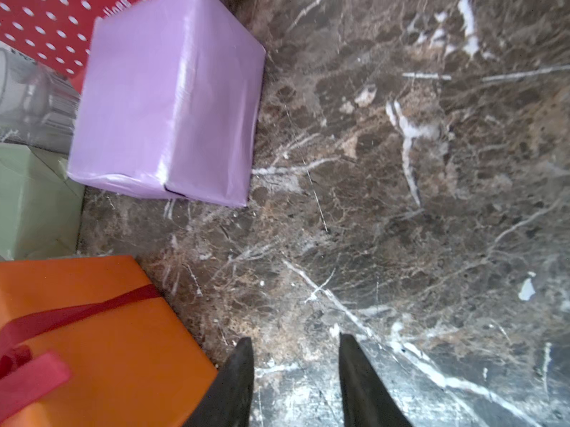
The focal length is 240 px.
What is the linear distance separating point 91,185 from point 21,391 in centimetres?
13.4

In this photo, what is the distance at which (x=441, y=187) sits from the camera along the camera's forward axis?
0.481 ft

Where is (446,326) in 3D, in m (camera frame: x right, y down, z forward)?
(0.098, 0.064, 0.140)

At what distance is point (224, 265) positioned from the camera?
0.734ft

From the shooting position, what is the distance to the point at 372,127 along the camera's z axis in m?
0.170

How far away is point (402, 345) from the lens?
0.150 metres

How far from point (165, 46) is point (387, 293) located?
214 millimetres

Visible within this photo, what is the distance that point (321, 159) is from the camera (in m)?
0.186

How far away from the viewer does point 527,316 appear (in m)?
0.123

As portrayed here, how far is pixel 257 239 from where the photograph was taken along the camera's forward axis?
210 mm

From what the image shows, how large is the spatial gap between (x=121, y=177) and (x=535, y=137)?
26.0 cm

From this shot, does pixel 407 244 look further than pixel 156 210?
No

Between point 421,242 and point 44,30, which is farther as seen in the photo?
point 44,30

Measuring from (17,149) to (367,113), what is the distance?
411 mm

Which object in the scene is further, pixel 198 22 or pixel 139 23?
pixel 139 23

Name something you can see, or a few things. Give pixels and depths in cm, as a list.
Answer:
- lilac box [166, 104]: 15.7 cm

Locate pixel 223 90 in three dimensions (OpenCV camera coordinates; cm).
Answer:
(-4.4, -8.4, 17.6)

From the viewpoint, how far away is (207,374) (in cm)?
20.8
